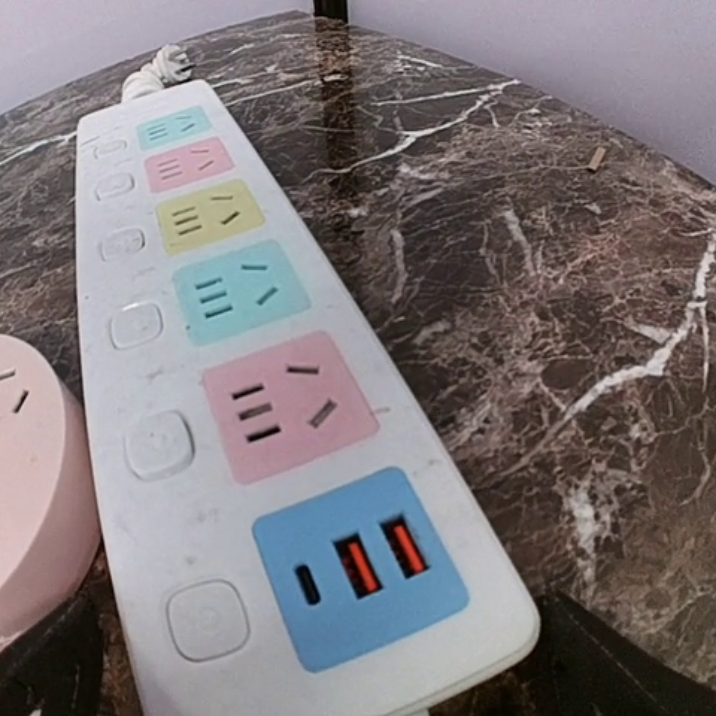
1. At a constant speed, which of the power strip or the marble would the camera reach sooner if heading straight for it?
the power strip
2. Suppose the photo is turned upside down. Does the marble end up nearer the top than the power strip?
no
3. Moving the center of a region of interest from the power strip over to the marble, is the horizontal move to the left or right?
right
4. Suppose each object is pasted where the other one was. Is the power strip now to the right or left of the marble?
right
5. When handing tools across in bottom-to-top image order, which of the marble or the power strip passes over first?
the power strip
